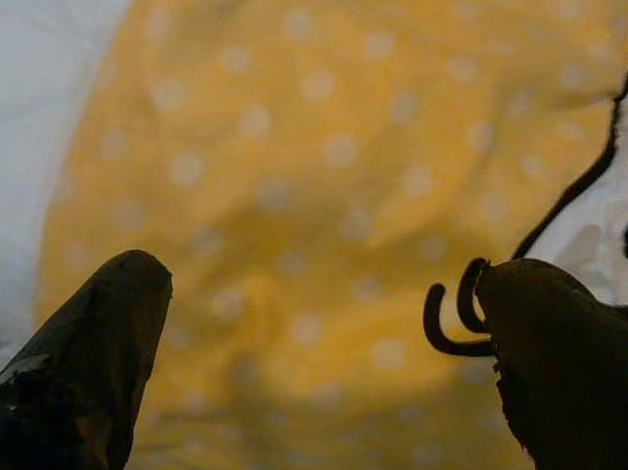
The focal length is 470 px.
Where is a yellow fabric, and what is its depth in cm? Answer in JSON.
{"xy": [313, 191], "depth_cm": 16.5}
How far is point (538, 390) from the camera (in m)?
0.080
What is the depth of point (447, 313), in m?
0.173
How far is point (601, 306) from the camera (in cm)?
7.9
